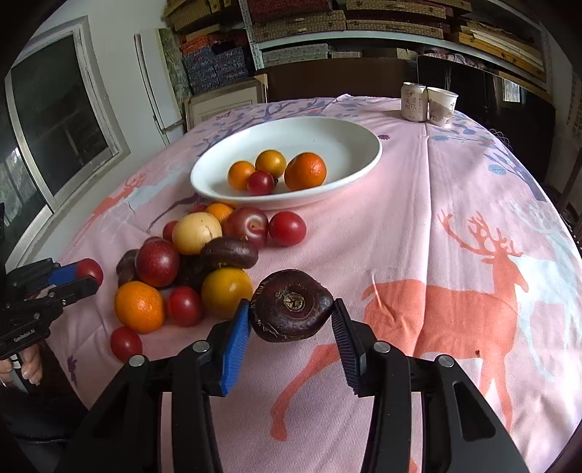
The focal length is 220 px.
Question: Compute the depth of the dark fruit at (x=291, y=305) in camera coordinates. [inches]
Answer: I'd estimate 4 in.

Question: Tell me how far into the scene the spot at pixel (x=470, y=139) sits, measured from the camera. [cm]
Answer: That's 29 cm.

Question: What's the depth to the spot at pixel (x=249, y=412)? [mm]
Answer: That's 103 mm.

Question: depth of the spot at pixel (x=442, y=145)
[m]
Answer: The spot at pixel (x=442, y=145) sits about 0.29 m away.

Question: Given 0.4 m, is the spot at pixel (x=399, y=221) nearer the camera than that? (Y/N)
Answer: Y

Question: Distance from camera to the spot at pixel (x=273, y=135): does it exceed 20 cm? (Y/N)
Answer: Y

